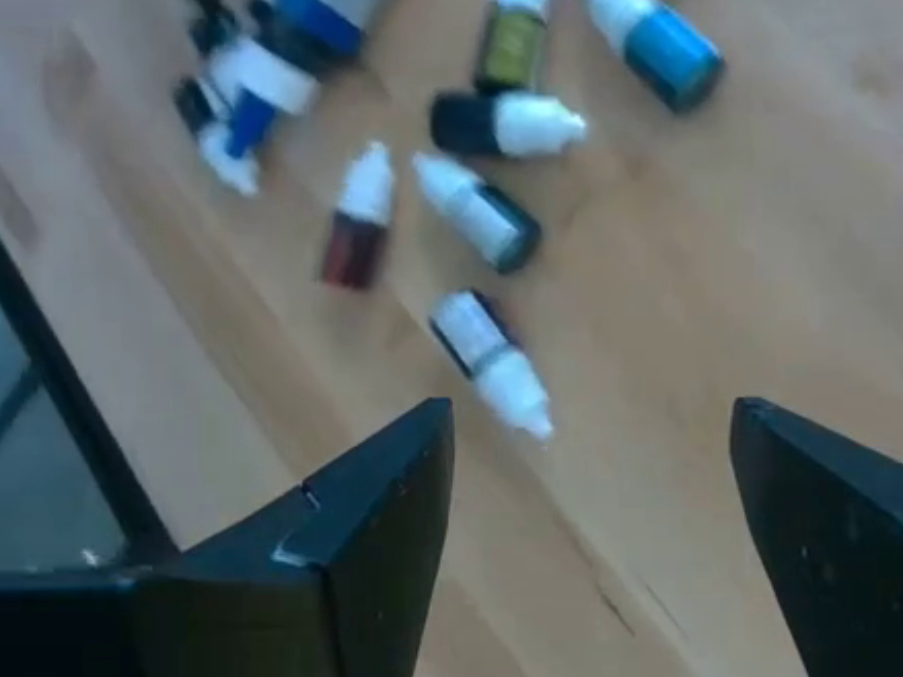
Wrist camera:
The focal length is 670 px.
- L/R offset to the white cap at (535,126) from the tips, in centimeters? Reply in plain English.
- About 1.3 cm left, I think.
- If the gripper moves 20 cm in the direction it points, is it still short of the white cap at (535,126), or not?
- no
- vertical distance from gripper axis to the white cap at (535,126) (tool frame), in centimeters? Reply in plain English.
- You need 4.1 cm up.
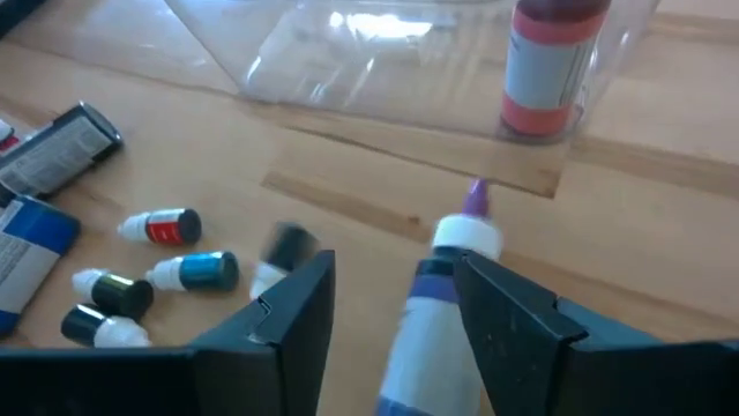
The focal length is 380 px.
- L/R offset to the purple cap from the tips, in centimeters? Reply in plain English.
- About 4.1 cm right, I think.
- If the gripper moves 3 cm in the direction it points, is it still short of the purple cap, or not?
- yes
- vertical distance from gripper axis to the purple-tipped bottle at (432,383) (tool frame), in centimeters? Reply in plain English.
- You need 4.6 cm down.
